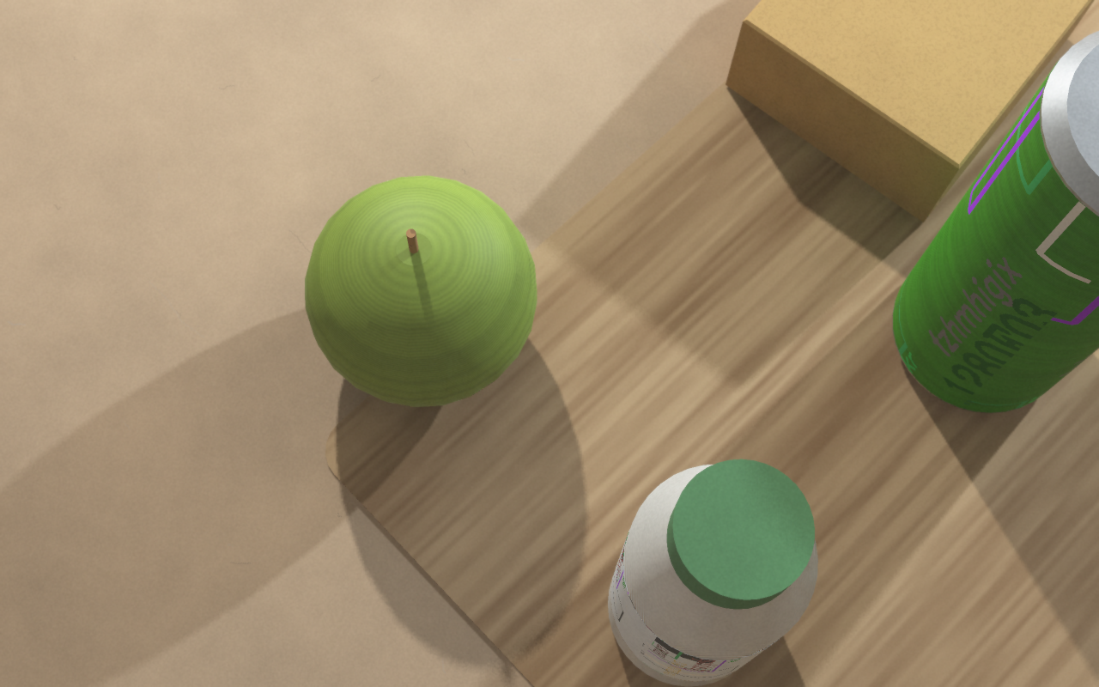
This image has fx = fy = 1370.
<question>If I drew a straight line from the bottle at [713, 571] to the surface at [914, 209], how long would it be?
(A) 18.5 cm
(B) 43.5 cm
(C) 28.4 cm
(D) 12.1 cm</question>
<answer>(A)</answer>
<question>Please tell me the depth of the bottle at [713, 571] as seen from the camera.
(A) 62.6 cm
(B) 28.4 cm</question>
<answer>(B)</answer>
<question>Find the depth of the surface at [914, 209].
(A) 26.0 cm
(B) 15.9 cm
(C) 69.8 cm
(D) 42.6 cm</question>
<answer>(D)</answer>
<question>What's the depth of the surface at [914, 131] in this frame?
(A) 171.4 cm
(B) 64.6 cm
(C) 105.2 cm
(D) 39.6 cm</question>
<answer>(D)</answer>
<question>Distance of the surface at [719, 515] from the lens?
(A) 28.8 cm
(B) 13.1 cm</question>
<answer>(A)</answer>
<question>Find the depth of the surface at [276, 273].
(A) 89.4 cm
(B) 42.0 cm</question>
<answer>(B)</answer>
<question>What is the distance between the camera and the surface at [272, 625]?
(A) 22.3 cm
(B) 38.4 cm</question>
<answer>(B)</answer>
